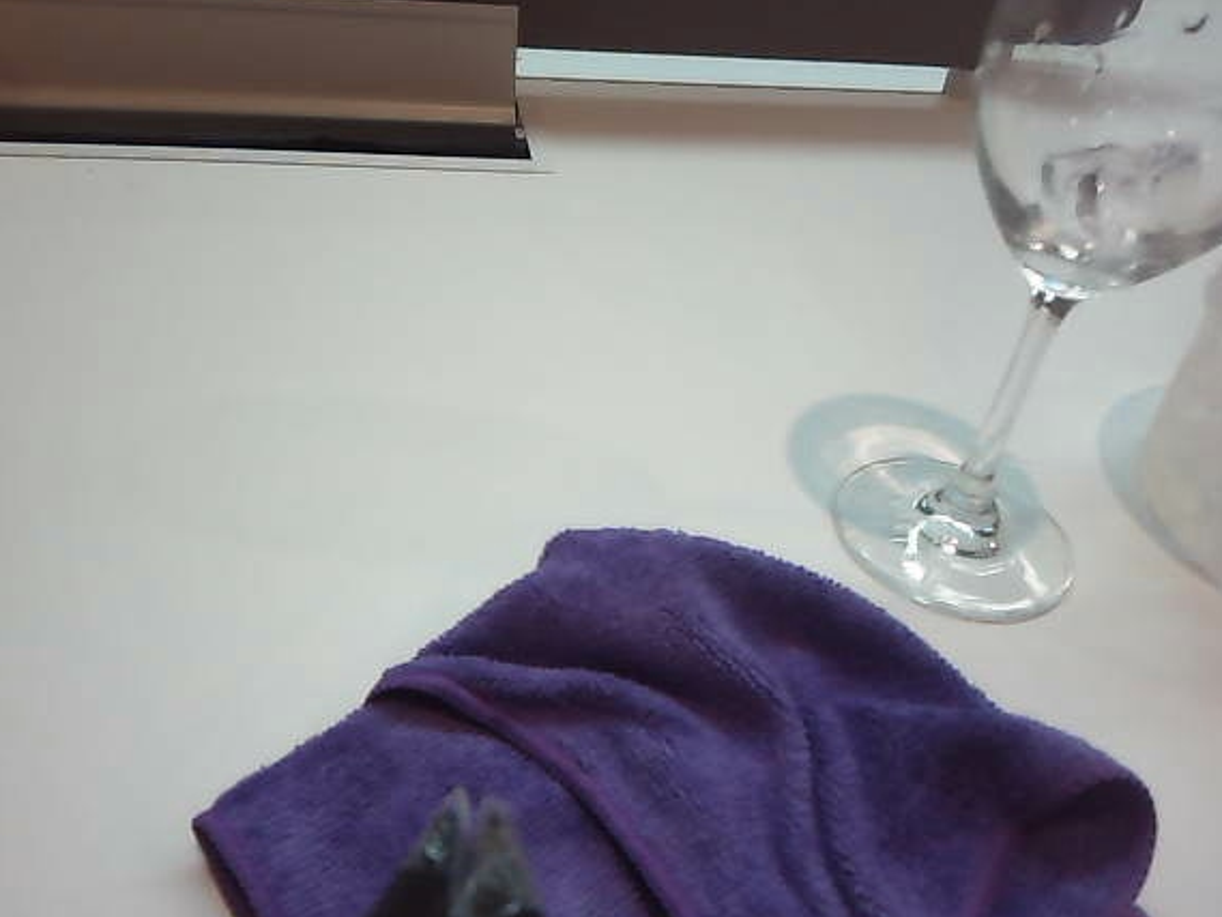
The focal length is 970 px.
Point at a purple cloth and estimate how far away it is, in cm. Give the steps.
Position in the image: (718, 757)
Endpoints: (293, 750), (1098, 750)
Size in the image = 1098 - 293 = 805 px
Physical size ≈ 17.2 cm
Depth = focal length · physical size / size in the image = 970 · 17.2 / 805 = 20.7 cm
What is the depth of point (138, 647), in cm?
24.7
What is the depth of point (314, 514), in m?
0.291
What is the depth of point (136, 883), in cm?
20.0
